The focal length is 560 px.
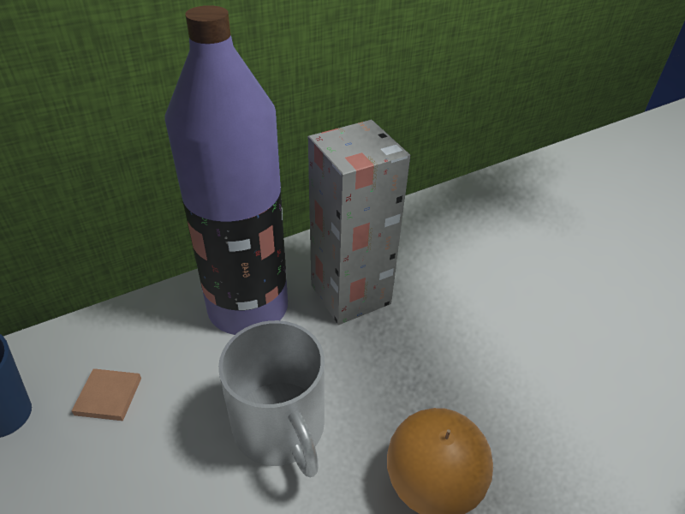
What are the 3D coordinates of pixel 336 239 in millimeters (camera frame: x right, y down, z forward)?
(-6, -16, 516)

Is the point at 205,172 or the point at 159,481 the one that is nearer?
the point at 205,172

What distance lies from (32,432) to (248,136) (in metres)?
0.329

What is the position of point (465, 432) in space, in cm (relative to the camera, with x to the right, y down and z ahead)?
(9.4, 13.3, 42.3)

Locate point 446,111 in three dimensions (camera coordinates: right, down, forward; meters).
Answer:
(0.190, -0.264, 1.012)

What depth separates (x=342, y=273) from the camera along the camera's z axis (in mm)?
538

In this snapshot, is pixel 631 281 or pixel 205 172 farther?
pixel 631 281

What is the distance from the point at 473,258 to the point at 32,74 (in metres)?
0.552

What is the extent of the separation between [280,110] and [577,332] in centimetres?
51.4

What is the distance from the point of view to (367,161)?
0.470m

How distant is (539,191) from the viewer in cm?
77.2

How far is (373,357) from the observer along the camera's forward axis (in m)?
0.562

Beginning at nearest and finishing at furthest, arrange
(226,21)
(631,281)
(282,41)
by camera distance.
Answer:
(226,21) → (631,281) → (282,41)

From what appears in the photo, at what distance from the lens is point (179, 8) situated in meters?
0.668

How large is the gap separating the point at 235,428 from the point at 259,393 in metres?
0.063

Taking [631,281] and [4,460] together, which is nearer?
[4,460]

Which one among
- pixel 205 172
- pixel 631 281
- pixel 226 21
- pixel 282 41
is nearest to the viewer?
pixel 226 21

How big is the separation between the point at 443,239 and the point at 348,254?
20.9cm

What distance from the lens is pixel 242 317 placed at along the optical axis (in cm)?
55.8

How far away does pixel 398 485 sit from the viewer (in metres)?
0.423

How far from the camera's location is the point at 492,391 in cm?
53.6

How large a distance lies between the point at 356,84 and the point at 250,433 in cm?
60.0

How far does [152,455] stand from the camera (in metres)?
0.482
